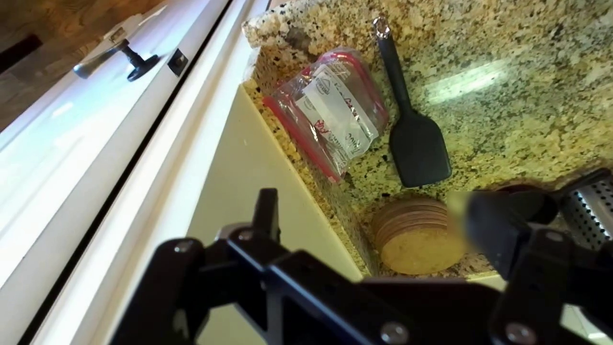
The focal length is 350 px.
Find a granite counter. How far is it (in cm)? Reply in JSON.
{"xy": [527, 106], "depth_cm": 59.5}
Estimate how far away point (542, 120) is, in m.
0.613
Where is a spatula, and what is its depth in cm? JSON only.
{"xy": [419, 148], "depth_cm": 64.8}
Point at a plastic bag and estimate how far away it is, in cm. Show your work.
Position in the image: (335, 109)
Endpoints: (296, 142), (375, 83)
Size in the image = sqrt((375 - 296)^2 + (142 - 83)^2) = 99 px
Physical size: about 15.4 cm
Depth = focal length * physical size / size in the image = 350 * 15.4 / 99 = 54.4 cm
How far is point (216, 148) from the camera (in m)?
0.378
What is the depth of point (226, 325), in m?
0.312
